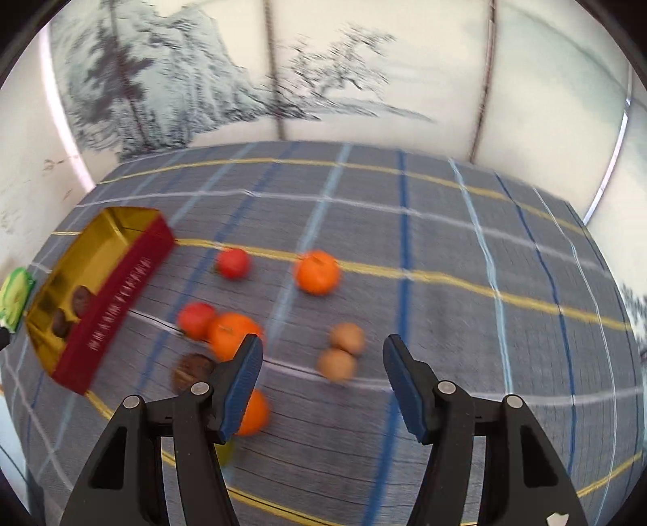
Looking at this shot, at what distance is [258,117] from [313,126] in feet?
0.50

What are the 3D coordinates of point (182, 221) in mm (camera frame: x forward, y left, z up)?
(307, 197, 75)

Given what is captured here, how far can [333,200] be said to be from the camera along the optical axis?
12.39 inches

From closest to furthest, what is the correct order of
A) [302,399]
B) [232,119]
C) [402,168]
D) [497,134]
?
[302,399], [402,168], [497,134], [232,119]

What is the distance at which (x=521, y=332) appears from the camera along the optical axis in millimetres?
181

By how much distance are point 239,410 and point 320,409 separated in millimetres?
99

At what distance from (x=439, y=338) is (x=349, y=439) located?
10.9cm

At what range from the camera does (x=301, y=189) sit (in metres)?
0.33

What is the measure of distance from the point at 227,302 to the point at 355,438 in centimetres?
16.0

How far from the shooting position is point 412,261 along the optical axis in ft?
0.79

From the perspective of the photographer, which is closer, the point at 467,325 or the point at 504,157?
the point at 467,325

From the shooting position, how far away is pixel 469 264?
23.7cm

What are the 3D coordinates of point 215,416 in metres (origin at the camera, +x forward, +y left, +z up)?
(0.063, 0.033, -0.044)

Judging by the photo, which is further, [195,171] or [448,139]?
[448,139]

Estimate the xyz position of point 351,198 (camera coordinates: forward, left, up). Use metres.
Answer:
(0.316, -0.038, 0.100)

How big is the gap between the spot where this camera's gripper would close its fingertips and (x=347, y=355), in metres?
0.04

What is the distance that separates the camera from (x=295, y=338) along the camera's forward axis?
0.643ft

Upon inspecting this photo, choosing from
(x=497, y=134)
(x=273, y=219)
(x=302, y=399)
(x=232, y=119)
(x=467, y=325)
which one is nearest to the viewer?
(x=302, y=399)

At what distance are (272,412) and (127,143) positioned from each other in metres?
0.98

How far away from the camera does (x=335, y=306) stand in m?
0.21

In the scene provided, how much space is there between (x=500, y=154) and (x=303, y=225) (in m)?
0.53

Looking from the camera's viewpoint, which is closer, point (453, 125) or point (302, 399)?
point (302, 399)

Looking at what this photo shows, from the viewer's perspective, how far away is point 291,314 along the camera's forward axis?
0.21 m

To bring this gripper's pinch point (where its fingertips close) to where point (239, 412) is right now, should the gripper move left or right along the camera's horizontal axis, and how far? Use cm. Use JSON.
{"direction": "left", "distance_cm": 3.1}

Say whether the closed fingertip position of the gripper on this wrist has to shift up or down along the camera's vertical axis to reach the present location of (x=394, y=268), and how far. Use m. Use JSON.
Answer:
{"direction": "up", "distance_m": 0.042}

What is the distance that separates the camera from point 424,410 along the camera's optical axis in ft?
0.21

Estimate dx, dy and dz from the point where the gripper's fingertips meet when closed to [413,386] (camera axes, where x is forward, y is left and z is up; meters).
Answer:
(-0.053, -0.030, -0.002)
